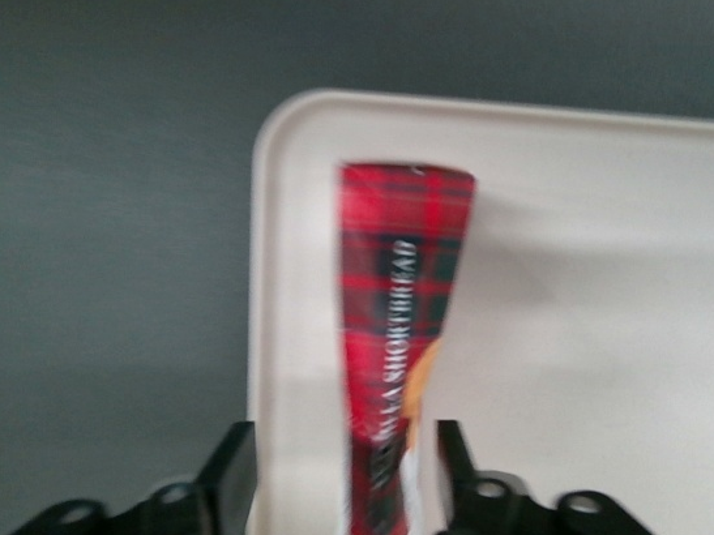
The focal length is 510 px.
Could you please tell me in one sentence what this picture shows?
A red tartan shortbread package lies on a pale tray on a dark grey surface, with black gripper fingers at the bottom edge of the view.

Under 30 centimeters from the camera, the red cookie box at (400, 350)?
Yes.

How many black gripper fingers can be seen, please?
There are two black gripper fingers.

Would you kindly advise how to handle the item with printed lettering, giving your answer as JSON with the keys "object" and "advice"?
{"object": "red tartan shortbread package", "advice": "Grip it gently by its sides and avoid squeezing hard, as the contents may crumble."}

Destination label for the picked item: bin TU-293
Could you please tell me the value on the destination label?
TU-293

